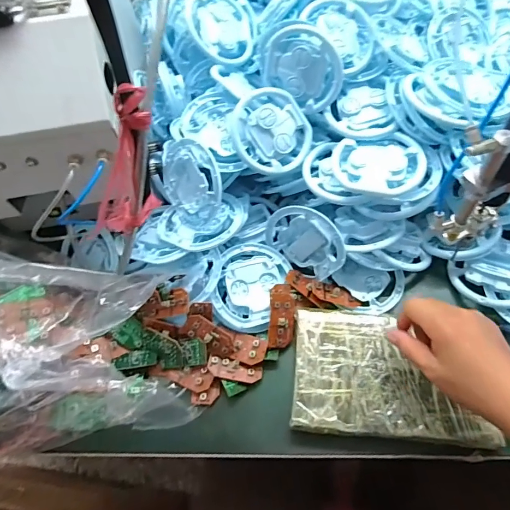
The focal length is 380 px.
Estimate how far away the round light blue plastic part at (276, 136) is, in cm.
46.9
